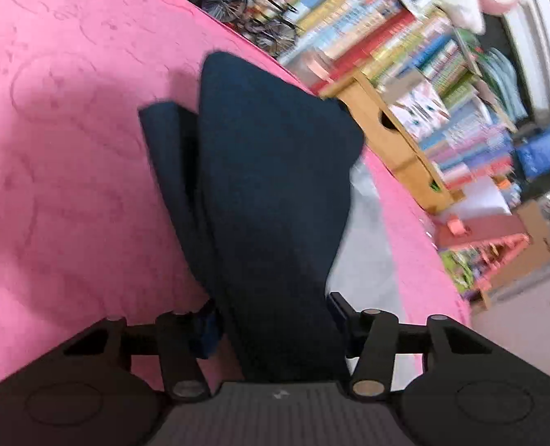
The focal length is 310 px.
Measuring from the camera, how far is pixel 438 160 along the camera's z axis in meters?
0.647

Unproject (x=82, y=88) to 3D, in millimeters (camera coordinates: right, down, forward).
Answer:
(-124, -87, 155)

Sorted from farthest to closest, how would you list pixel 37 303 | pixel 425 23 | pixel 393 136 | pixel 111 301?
pixel 393 136, pixel 425 23, pixel 111 301, pixel 37 303

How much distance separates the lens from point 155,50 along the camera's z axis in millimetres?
228

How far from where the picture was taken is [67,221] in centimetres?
12.1

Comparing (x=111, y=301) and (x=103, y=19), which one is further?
(x=103, y=19)

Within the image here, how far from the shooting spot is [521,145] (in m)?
0.606

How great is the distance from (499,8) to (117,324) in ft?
2.392

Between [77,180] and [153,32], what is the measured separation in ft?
0.641

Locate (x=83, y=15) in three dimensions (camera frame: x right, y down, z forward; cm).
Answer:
(-16.3, -17.6, 17.6)

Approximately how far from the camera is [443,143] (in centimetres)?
58.7

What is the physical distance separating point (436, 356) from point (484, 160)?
79.6cm

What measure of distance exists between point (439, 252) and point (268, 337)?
2.105 feet

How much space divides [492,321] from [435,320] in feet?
2.744

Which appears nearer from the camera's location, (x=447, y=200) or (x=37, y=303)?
(x=37, y=303)

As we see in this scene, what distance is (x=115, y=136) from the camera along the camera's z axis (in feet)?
0.532

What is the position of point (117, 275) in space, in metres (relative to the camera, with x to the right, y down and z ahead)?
(-0.074, 0.025, 0.130)

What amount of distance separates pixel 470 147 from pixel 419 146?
15.2cm

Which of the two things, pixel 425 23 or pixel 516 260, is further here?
pixel 516 260

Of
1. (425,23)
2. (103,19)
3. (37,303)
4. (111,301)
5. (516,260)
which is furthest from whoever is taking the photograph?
(516,260)

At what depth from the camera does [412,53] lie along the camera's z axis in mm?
471

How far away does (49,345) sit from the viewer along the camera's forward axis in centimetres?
9.2

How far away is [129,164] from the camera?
0.533ft
